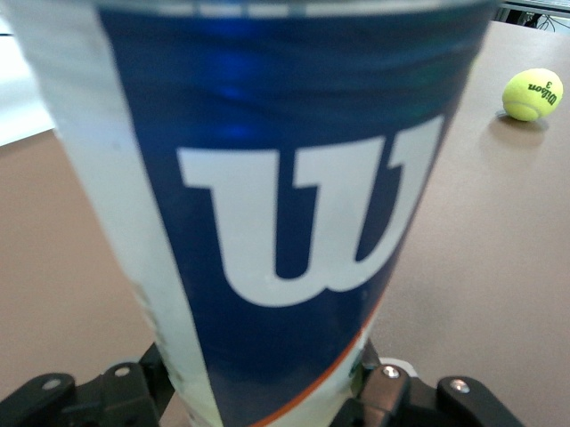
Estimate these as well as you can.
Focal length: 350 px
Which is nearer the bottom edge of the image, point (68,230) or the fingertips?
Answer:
The fingertips.
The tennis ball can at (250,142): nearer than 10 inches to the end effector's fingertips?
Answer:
Yes.
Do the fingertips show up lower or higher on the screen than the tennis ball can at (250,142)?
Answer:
Lower.
